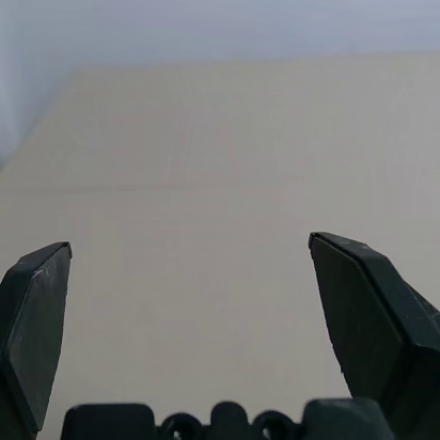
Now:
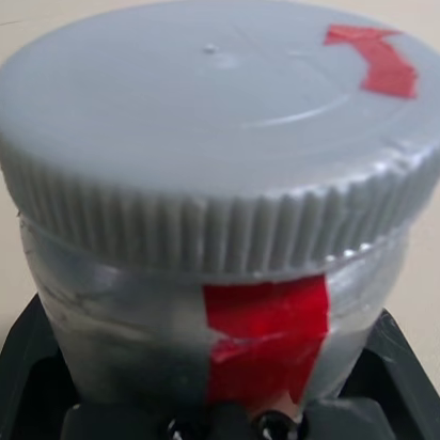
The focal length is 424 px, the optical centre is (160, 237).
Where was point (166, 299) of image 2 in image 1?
out of view
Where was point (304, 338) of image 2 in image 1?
out of view
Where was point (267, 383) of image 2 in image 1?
out of view
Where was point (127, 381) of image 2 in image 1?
out of view
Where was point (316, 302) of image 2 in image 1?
out of view
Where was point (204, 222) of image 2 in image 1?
out of view
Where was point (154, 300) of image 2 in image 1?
out of view
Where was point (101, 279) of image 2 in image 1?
out of view
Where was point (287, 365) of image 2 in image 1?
out of view
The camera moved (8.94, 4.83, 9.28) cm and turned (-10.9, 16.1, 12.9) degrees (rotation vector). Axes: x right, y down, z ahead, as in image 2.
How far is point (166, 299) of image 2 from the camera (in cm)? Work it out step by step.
Match in image 1: out of view, so can't triangulate
Estimated depth ≈ 6.0 cm
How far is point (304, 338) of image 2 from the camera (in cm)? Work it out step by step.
Match in image 1: out of view, so can't triangulate
Estimated depth ≈ 6.0 cm
